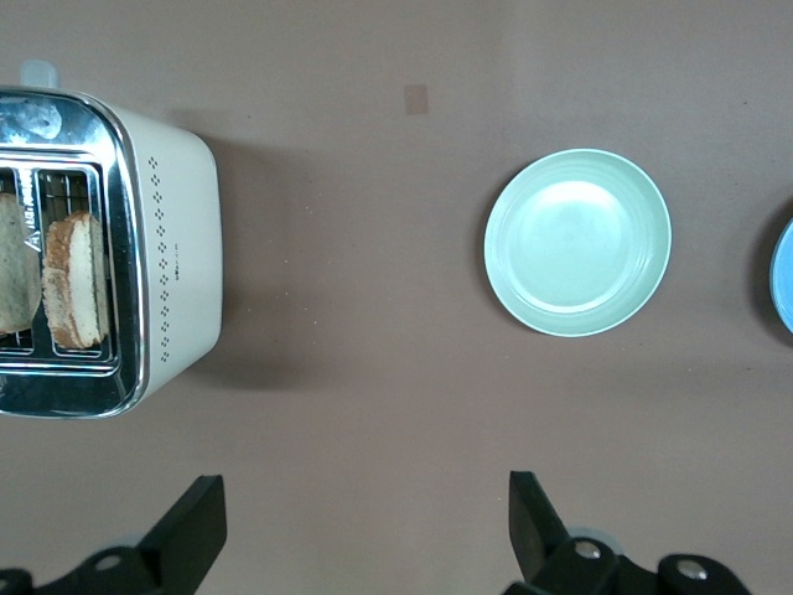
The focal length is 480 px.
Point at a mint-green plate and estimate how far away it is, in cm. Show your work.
Pixel: (579, 228)
Edge pixels: (578, 149), (578, 336)
Size in the image = 336 − 149 = 187 px
Physical size ≈ 20.0 cm
Depth = focal length × physical size ÷ size in the image = 480 × 20.0 ÷ 187 = 51.3 cm
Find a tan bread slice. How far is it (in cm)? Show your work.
Pixel: (20, 279)
Edge pixels: (20, 206), (20, 330)
Size in the image = 330 − 206 = 124 px
Physical size ≈ 9.4 cm
Depth = focal length × physical size ÷ size in the image = 480 × 9.4 ÷ 124 = 36.4 cm
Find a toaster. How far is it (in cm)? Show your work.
Pixel: (76, 151)
Edge pixels: (110, 105), (110, 415)
Size in the image = 415 − 105 = 310 px
Physical size ≈ 23.5 cm
Depth = focal length × physical size ÷ size in the image = 480 × 23.5 ÷ 310 = 36.4 cm
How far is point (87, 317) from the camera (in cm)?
34.5
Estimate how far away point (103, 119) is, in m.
0.333
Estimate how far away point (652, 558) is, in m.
0.606
